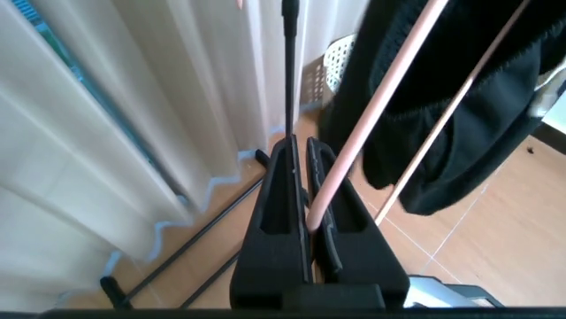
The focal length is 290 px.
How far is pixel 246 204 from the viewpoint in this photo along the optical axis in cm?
125.6

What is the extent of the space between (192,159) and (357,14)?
87.0cm

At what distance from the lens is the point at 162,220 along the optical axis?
3.871 ft

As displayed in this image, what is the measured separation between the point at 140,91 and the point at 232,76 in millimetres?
307

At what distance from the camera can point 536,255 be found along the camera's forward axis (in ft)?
3.550

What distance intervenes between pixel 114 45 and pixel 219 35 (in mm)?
283

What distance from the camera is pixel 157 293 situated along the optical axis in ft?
3.547

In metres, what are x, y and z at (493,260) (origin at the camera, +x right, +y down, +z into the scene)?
(0.799, 0.373, 1.072)

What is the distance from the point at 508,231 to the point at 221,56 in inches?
49.36

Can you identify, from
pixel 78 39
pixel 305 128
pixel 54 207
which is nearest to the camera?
pixel 78 39

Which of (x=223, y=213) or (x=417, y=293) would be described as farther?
(x=223, y=213)

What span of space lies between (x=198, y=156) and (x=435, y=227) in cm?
97.7

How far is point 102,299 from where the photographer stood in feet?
3.572

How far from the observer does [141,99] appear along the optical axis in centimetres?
75.9

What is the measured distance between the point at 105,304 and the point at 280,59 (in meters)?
1.124

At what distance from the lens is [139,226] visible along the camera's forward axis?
1.087 meters

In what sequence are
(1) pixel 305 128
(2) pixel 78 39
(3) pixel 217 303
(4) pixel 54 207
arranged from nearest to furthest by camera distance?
1. (2) pixel 78 39
2. (4) pixel 54 207
3. (3) pixel 217 303
4. (1) pixel 305 128

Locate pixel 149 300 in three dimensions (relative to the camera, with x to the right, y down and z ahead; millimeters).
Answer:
(-484, 520, 1070)

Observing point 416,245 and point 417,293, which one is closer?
point 417,293

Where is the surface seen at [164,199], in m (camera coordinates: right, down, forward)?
(-0.425, 0.142, 1.060)

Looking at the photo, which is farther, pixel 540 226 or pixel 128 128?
pixel 540 226

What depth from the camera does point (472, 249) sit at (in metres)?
1.093

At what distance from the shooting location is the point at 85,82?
642mm
